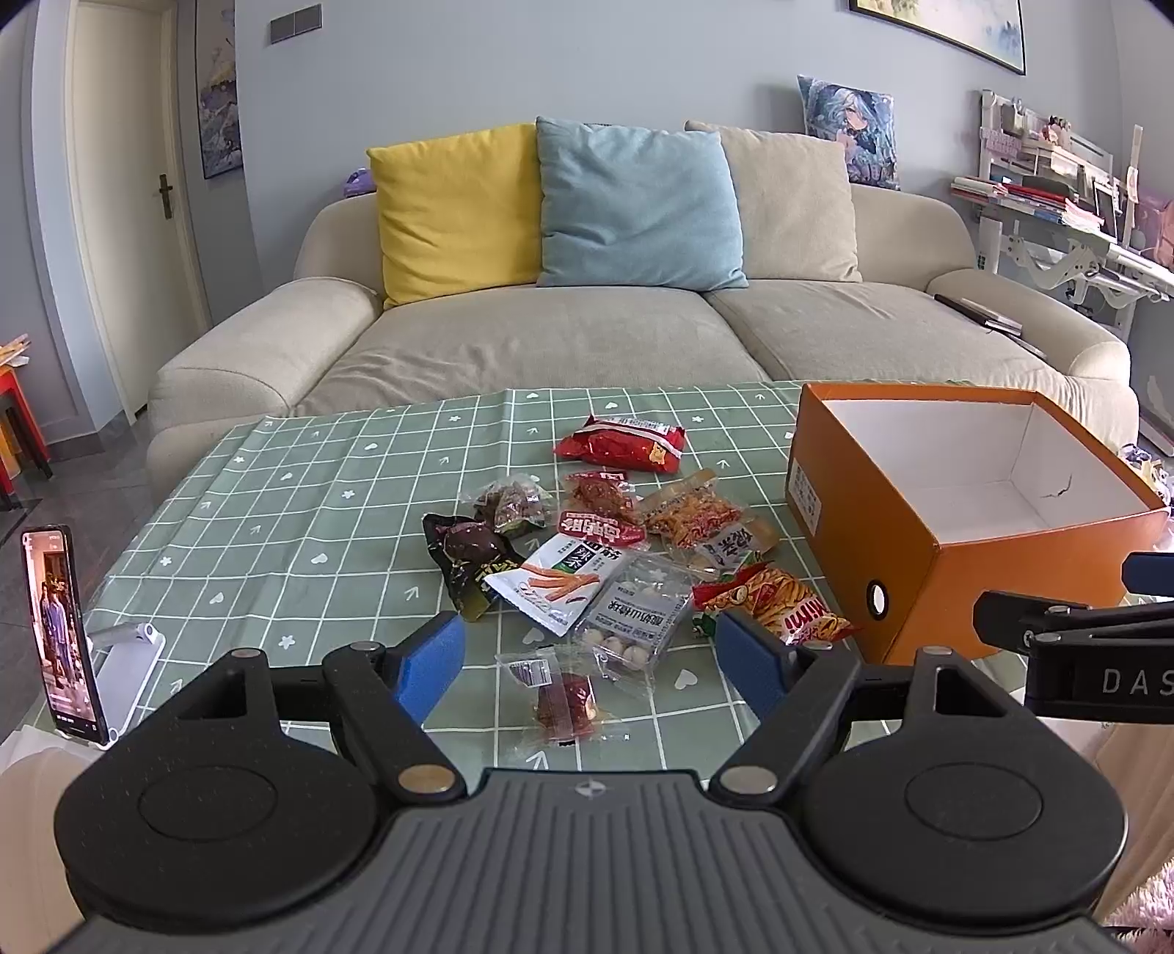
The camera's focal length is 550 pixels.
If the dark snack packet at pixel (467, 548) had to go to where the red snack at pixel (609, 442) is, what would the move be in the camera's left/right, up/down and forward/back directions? right by 11.2 cm, up by 9.2 cm, forward by 13.0 cm
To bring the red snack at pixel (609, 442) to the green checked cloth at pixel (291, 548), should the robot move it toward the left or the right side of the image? left
